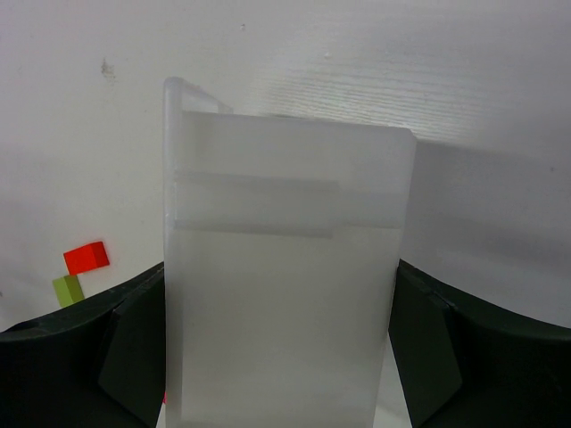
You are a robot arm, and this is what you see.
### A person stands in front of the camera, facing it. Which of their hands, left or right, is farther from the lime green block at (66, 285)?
Left

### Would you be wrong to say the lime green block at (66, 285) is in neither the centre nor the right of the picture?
No

